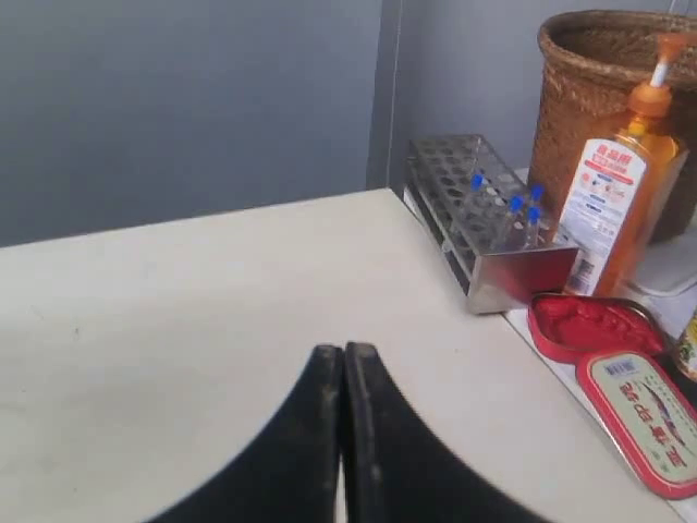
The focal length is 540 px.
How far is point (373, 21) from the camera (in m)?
1.02
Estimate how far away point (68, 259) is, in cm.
66.2
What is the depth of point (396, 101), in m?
1.10
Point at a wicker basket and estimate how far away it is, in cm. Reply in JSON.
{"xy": [579, 82], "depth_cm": 60.6}
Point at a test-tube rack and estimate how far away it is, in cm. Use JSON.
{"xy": [499, 271], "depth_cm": 57.2}
